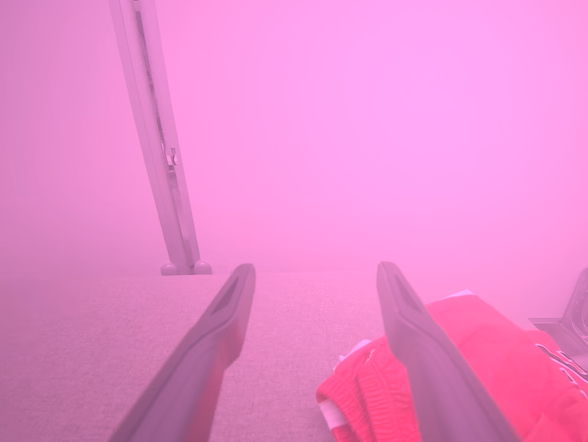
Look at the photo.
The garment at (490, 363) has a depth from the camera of 17.9 centimetres.
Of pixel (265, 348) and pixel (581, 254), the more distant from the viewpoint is pixel (581, 254).
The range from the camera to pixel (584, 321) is 71.2 centimetres.
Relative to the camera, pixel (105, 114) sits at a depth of 62.1 centimetres.
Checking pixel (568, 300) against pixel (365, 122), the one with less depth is pixel (365, 122).
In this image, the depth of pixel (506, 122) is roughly 58.1 centimetres.
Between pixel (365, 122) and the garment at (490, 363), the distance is 51.2 centimetres.
